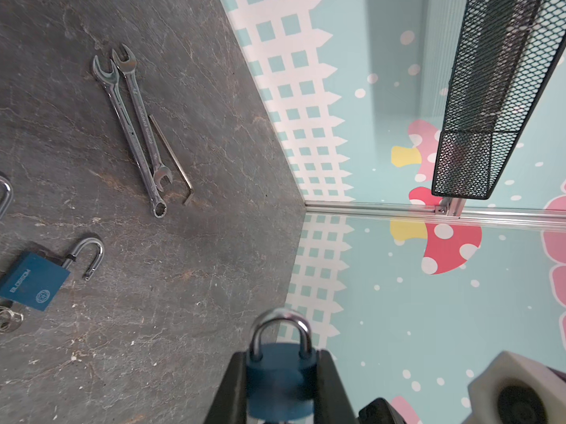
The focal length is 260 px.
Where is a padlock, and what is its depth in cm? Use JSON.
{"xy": [281, 364], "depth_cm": 8.4}
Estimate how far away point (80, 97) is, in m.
0.25
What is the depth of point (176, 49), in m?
0.35
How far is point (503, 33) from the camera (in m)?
0.36
